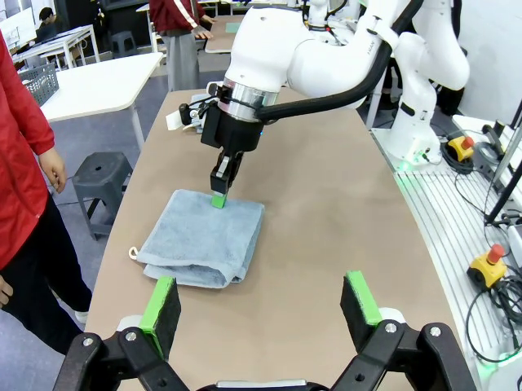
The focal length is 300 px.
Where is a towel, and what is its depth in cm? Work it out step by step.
Position in the image: (200, 243)
Endpoints: (152, 231), (254, 250)
Size in the image = sqrt((254 - 152)^2 + (250 - 231)^2) = 104 px
Actual size: about 18.3 cm
Depth = focal length * actual size / size in the image = 300 * 18.3 / 104 = 52.8 cm
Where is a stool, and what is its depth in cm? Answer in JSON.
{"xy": [99, 179], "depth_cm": 130.0}
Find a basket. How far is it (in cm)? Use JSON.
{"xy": [41, 81], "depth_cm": 94.2}
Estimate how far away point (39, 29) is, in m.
2.69
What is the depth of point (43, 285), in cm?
65.1
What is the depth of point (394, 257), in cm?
48.5
